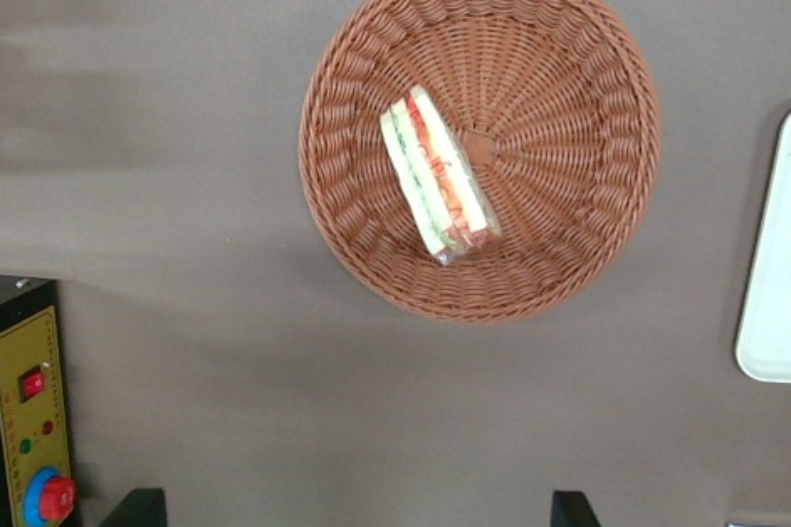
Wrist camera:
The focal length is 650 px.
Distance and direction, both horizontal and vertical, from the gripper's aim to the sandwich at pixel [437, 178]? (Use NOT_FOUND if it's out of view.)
Right: 3.3 centimeters / up: 8.2 centimeters.

